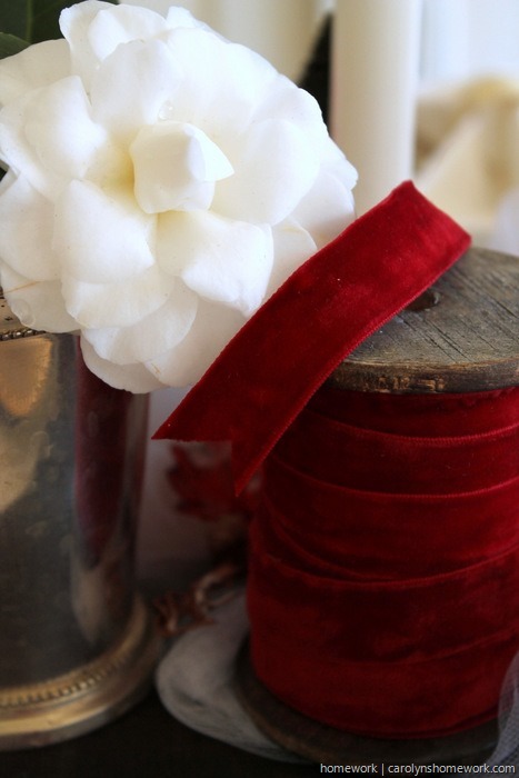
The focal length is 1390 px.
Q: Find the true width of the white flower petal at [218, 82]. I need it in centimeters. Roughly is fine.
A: ~3 cm
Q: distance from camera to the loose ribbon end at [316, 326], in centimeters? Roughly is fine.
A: ~37 cm
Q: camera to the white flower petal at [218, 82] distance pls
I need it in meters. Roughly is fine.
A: ~0.37 m
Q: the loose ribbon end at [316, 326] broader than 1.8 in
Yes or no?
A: No
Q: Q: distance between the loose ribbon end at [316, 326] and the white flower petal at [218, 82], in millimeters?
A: ~69 mm
